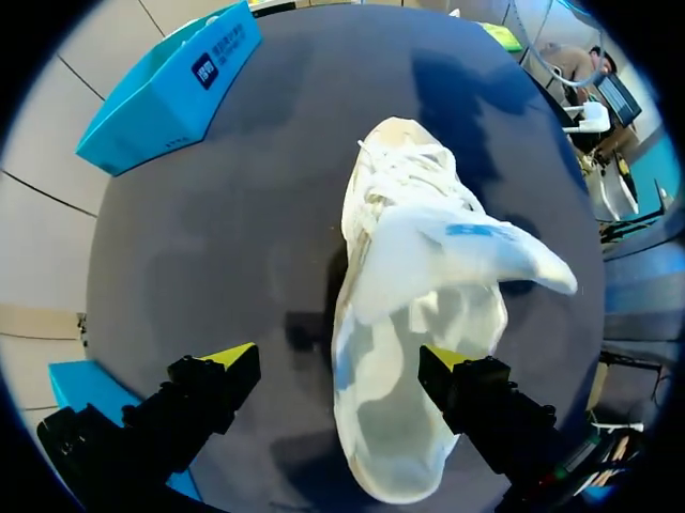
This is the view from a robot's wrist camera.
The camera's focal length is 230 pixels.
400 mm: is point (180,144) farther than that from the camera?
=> nope
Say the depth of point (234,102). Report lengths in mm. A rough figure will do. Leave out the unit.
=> 267
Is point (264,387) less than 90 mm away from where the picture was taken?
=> nope
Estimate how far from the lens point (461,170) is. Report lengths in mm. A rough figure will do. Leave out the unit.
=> 213
